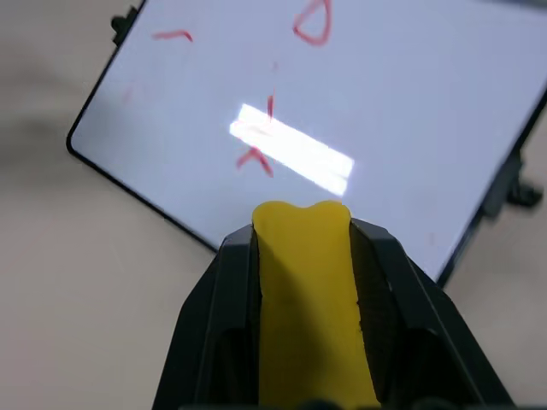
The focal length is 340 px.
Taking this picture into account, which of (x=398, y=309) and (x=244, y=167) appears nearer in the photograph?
(x=398, y=309)

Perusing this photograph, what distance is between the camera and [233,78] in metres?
0.186

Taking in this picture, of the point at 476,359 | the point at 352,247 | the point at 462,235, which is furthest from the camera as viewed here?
the point at 462,235

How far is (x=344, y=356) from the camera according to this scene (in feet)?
0.270

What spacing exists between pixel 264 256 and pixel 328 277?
1.8cm

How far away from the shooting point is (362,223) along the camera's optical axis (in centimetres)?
9.6

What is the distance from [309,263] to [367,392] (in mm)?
34

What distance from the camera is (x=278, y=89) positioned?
0.178m

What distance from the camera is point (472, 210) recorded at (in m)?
0.143

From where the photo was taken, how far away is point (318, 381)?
79mm

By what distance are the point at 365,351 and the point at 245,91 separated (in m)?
0.145

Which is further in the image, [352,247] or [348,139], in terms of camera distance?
[348,139]

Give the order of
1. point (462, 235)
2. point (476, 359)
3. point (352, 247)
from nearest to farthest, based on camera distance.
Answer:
point (476, 359) → point (352, 247) → point (462, 235)

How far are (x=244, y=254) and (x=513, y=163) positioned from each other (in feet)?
0.430

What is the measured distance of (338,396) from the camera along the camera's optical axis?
0.078 m

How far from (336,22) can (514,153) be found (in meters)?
0.105

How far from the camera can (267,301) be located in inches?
3.38

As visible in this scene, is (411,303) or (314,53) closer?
(411,303)

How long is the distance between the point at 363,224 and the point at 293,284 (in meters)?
0.026

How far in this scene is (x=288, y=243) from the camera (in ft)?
0.304

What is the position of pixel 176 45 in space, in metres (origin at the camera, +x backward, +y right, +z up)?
(-0.199, -0.055, 0.095)

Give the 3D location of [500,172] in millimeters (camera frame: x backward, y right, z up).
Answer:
(-142, 99, 14)

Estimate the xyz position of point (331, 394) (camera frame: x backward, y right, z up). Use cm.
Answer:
(-7.8, 1.5, -4.4)
